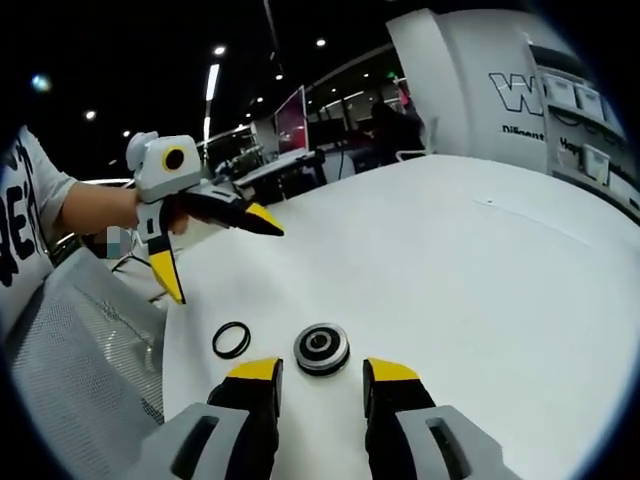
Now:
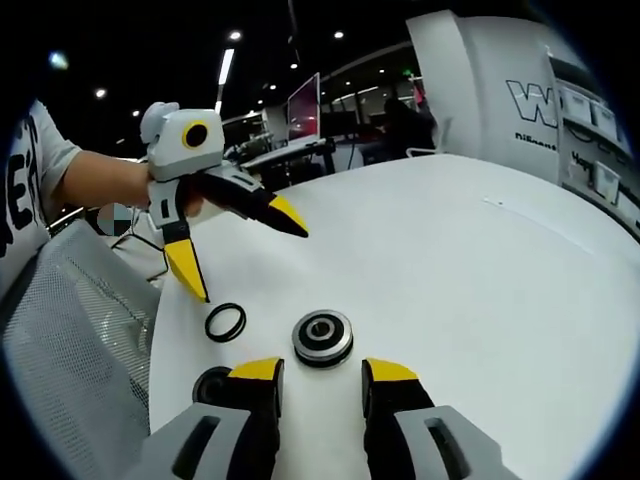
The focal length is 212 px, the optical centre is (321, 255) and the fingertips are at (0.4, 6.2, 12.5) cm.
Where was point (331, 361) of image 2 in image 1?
[330, 369]
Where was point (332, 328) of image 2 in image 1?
[329, 340]
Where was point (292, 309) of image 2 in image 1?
[291, 323]
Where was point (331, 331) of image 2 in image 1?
[328, 342]
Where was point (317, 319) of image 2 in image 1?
[315, 332]
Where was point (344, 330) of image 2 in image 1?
[340, 341]
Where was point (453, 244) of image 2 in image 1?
[444, 248]
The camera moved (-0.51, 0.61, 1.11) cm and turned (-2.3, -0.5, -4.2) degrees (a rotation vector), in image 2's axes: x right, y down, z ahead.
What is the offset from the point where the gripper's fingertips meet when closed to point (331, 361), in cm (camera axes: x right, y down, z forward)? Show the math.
Same point in image 1: (330, 369)
Lens distortion: small
Without the rotation = (330, 369) rotated by (2.3, 0.5, 4.2) degrees = (324, 359)
Disparity in x = 324 - 331 = -7 px, too small to triangulate
Depth by eye ~ 12.7 cm
Right of the camera ~ 0.7 cm
Down from the camera ~ 6.9 cm
From the fingertips = (right, down, depth) - fingertips = (0.7, 6.9, 12.7) - (0.4, 6.2, 12.5) = (0.3, 0.7, 0.2) cm
Would closing now pinch that exact spot? yes
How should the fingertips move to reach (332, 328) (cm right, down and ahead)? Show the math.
Same point in image 1: (329, 340)
Lens distortion: small
Without the rotation = (329, 340) rotated by (2.3, 0.5, 4.2) degrees = (325, 331)
Disparity in x = 325 - 332 = -7 px, too small to triangulate
Depth by eye ~ 13.6 cm
Right of the camera ~ 0.7 cm
Down from the camera ~ 4.9 cm
From the fingertips = (right, down, depth) - fingertips = (0.7, 4.9, 13.6) - (0.4, 6.2, 12.5) = (0.3, -1.3, 1.1) cm
Would closing now pinch that exact spot? maybe
